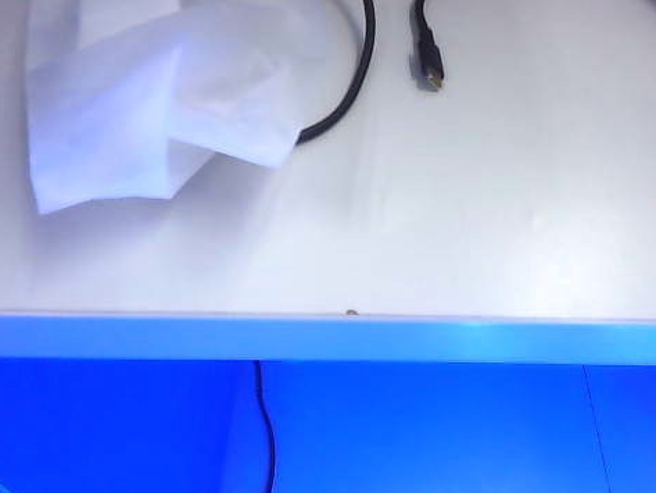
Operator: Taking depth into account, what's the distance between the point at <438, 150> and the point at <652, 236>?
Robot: That's roughly 81 mm.
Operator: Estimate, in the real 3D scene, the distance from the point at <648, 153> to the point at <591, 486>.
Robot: My estimate is 674 mm.
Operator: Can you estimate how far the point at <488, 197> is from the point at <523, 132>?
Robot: I get 39 mm.
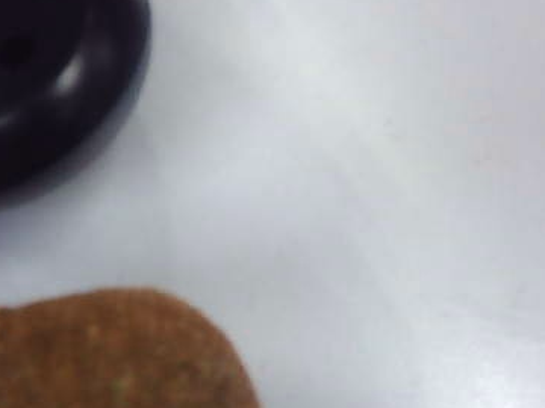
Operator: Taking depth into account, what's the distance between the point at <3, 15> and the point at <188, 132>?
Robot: That's roughly 50 mm.
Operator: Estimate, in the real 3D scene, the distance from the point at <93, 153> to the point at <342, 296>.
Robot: My estimate is 54 mm.
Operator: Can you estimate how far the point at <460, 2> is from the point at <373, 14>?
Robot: I get 19 mm.
